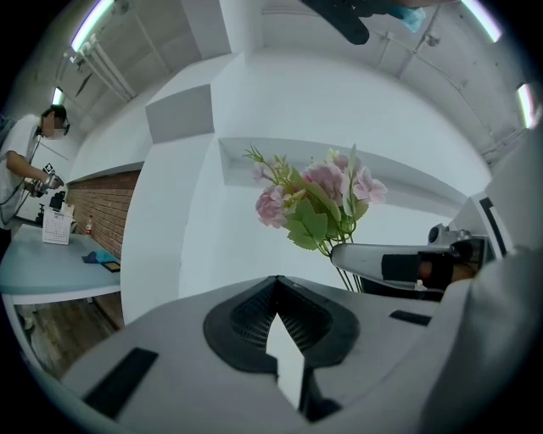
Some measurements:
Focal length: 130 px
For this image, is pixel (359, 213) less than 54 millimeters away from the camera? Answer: no
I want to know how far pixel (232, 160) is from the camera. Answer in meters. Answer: 0.610 meters
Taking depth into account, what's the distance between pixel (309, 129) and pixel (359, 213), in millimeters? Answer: 472 millimeters
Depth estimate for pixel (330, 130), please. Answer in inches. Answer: 17.3 inches
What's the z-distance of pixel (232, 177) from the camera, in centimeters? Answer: 59.4 centimeters
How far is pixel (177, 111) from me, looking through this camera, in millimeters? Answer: 377 millimeters
